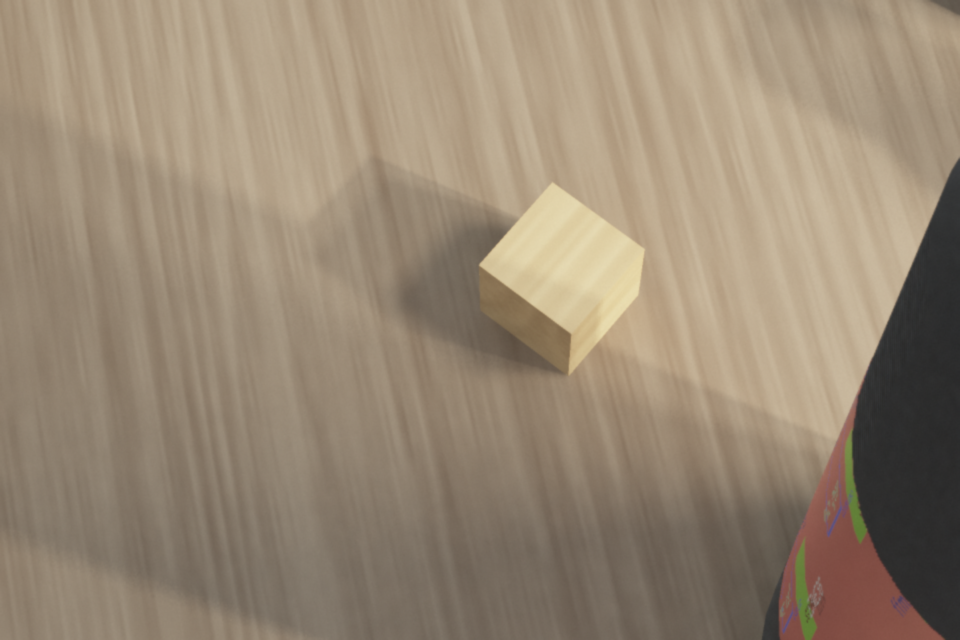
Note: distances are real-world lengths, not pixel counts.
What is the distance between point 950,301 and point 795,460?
0.243 m

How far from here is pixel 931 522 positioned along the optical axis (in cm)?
35.5

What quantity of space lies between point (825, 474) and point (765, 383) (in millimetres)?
128

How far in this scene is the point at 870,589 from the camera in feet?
1.324

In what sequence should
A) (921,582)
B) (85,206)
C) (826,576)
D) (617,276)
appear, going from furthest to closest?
(85,206)
(617,276)
(826,576)
(921,582)

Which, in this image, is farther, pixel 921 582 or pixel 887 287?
pixel 887 287

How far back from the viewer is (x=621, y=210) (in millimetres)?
587

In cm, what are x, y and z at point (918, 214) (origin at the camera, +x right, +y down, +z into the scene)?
(11.6, -2.8, 58.5)

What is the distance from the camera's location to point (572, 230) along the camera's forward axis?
21.76 inches

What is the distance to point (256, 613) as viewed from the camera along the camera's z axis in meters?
0.546

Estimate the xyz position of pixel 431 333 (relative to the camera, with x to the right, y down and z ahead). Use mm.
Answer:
(-13, 3, 574)

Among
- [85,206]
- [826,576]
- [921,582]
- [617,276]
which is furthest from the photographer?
[85,206]

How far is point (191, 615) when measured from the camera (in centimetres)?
54.6

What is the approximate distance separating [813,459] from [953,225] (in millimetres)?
241

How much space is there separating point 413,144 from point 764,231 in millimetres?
96

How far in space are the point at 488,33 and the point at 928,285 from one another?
298 millimetres

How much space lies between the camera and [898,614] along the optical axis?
0.395m

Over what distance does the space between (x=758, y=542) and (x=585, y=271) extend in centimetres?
8.0

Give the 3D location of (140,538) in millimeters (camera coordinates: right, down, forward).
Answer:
(-85, 55, 554)

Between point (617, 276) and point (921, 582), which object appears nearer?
point (921, 582)

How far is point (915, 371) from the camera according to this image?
338mm

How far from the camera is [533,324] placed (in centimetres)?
55.6

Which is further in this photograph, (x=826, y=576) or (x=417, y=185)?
(x=417, y=185)
